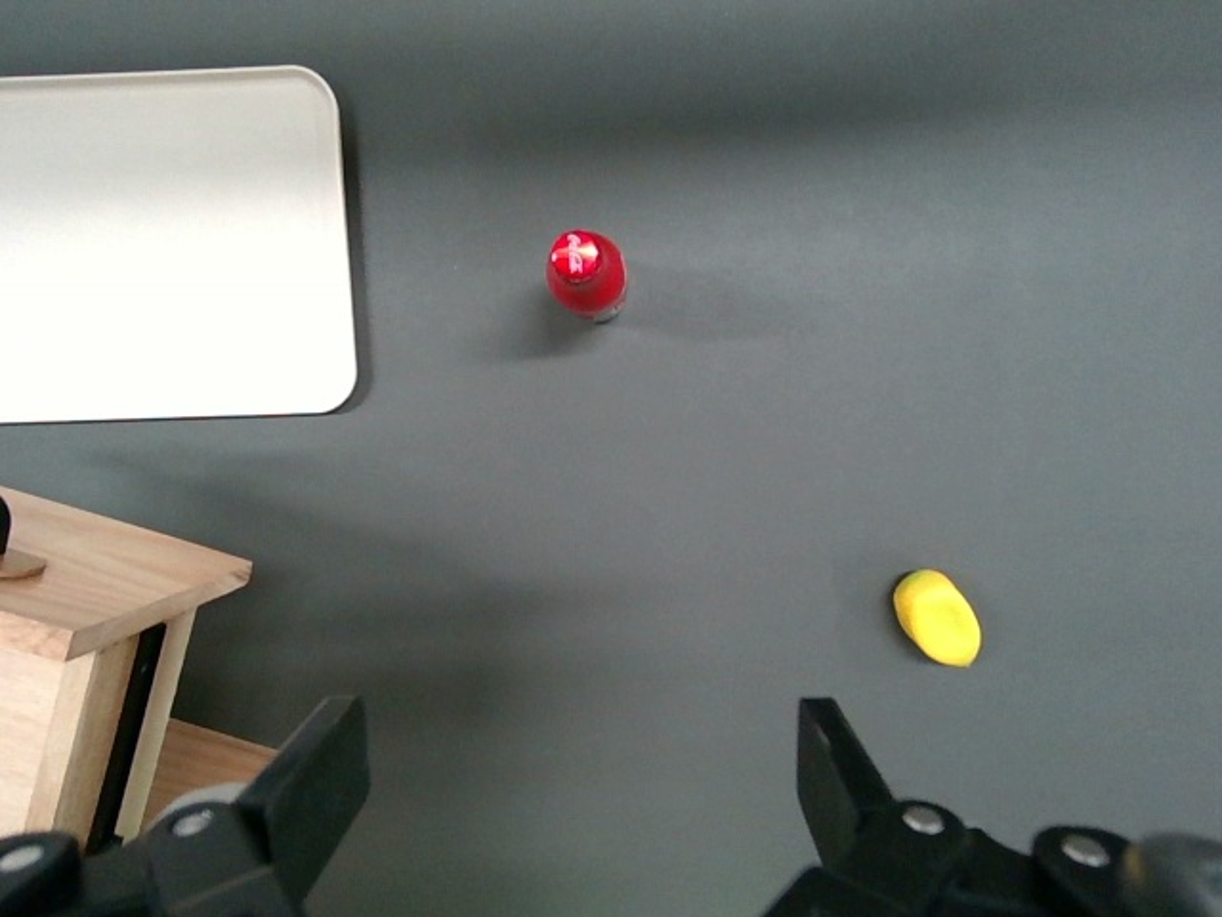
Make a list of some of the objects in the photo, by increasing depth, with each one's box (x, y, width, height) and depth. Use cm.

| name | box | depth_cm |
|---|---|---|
| wooden box | [0, 487, 252, 355] | 33.4 |
| red bottle | [546, 229, 80, 94] | 41.8 |
| yellow lemon | [894, 569, 87, 98] | 58.5 |
| white tray | [0, 67, 357, 355] | 60.2 |

